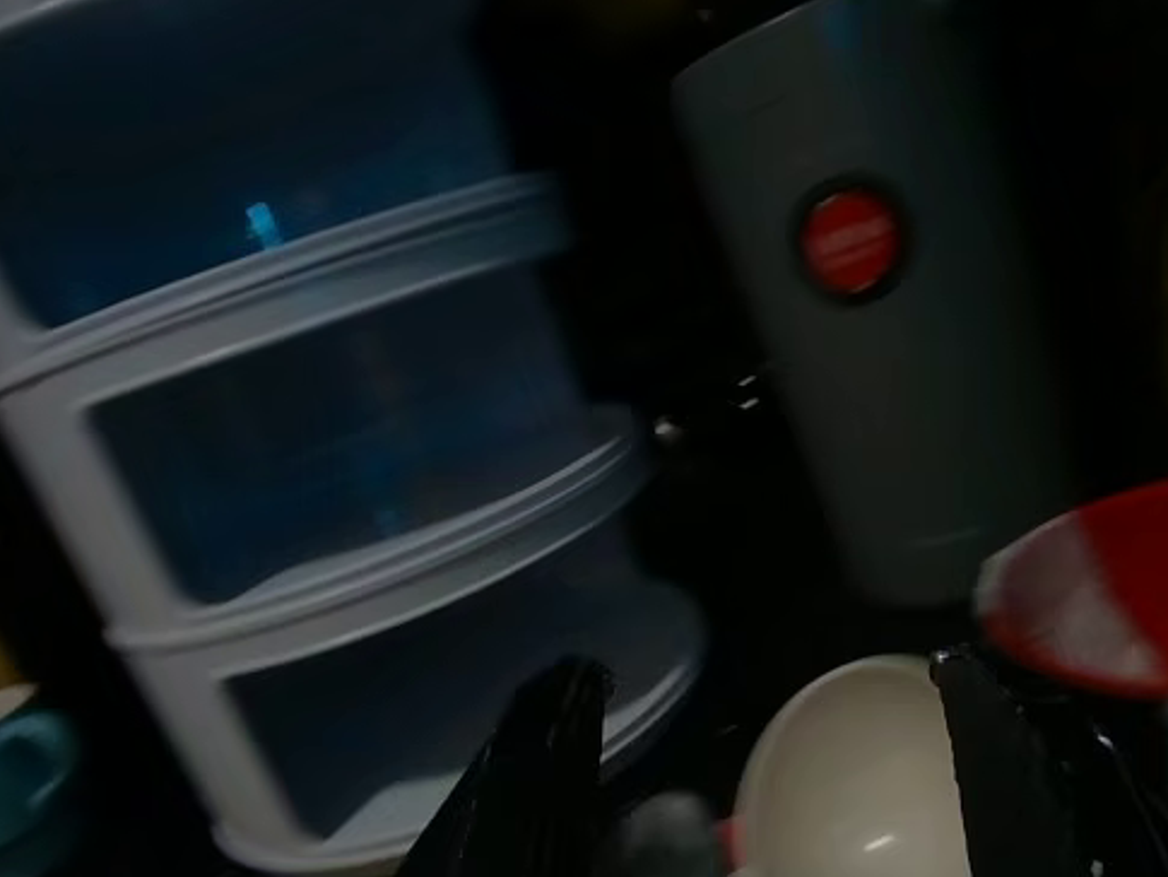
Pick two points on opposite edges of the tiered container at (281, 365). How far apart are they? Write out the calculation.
Physical size ≈ 21.0 cm
Edges: (27, 474), (565, 244)
Apparent size = √((565 - 27)² + (474 - 244)²) = 585 px
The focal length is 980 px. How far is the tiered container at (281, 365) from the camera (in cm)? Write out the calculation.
Distance from the camera = focal length × physical size / apparent size = 980 × 21.0 / 585 = 35.2 cm
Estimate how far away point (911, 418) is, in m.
0.398
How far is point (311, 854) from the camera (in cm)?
36.8
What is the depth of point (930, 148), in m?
0.363
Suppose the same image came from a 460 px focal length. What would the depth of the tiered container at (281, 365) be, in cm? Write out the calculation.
Distance from the camera = focal length × physical size / apparent size = 460 × 21.0 / 585 = 16.5 cm
